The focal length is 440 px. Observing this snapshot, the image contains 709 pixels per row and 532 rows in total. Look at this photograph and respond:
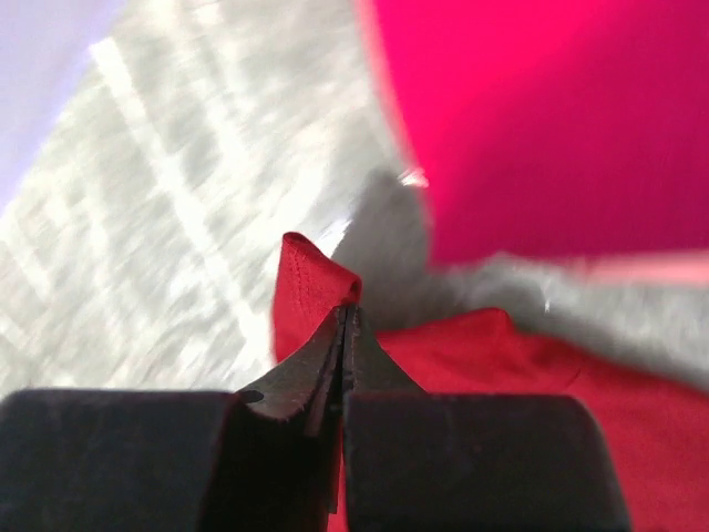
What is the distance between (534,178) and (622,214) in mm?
29

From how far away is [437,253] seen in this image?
0.579 feet

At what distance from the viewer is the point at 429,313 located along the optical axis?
0.192 metres

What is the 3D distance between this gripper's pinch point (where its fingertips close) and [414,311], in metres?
0.053

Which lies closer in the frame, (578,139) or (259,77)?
(578,139)

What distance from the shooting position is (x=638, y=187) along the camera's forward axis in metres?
0.132

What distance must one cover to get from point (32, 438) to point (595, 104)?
0.500 ft

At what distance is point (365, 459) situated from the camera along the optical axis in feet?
0.100

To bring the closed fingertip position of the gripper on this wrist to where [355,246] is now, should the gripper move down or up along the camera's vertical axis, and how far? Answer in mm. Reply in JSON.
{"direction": "up", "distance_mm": 26}

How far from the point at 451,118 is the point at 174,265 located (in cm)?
16.5

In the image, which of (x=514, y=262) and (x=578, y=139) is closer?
(x=578, y=139)

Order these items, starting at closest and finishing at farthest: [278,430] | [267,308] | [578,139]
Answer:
[278,430] < [578,139] < [267,308]

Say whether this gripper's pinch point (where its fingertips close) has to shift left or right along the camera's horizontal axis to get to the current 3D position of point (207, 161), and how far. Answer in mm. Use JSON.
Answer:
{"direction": "left", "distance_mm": 67}

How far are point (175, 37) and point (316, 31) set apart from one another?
2.61 inches

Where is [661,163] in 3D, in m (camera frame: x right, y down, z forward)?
(0.089, -0.030, 0.129)

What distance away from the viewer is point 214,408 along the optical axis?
0.033 meters

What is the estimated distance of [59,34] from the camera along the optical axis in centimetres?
19.3

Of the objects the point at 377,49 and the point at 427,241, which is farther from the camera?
the point at 427,241

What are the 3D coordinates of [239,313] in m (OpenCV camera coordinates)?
(-0.066, 0.026, 0.230)

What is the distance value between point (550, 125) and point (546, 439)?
13.1cm

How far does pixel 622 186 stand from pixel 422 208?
0.230 ft

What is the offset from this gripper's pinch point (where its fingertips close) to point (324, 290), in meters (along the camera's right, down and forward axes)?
(-0.009, -0.009, 0.012)

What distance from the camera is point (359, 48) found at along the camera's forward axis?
0.161m

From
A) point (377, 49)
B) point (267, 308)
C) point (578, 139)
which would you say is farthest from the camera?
point (267, 308)

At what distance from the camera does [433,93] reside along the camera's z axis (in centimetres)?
14.9

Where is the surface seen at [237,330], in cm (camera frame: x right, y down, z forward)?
(-6.8, 3.6, 23.6)

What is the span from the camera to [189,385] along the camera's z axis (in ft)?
0.876
